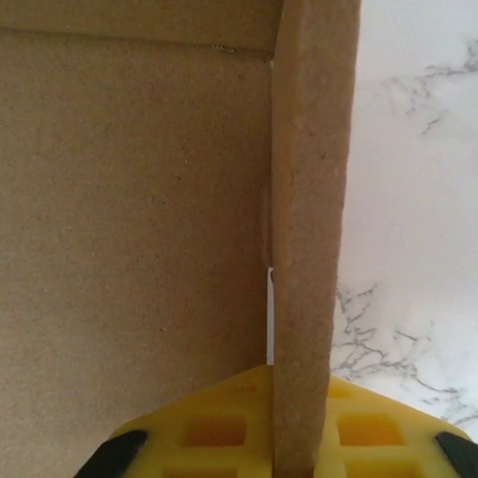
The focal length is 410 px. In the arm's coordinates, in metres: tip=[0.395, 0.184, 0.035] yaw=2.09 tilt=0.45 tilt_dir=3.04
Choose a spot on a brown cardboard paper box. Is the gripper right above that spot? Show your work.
Brown cardboard paper box: pixel (131, 198)
Going straight down, the gripper lands at: (276, 362)
Gap right in the picture ≈ -0.036 m
Gap up in the picture ≈ 0.045 m
Picture right, in the arm's axes = (cos(yaw), sin(yaw)) = (cos(2.09), sin(2.09)) = (-0.496, 0.868)
Picture up, in the arm's axes = (-sin(yaw), cos(yaw)) = (-0.868, -0.496)
Move = gap right × picture right + gap up × picture up = -0.036 × (-0.496, 0.868) + 0.045 × (-0.868, -0.496) = (-0.021, -0.054) m
Target = tip + move = (0.395, 0.184) + (-0.021, -0.054) = (0.374, 0.130) m
Length of the move = √((-0.021)² + (-0.054)²) = 0.058 m
Lined up (within 0.02 m)? 0.058 ≥ 0.02, so no
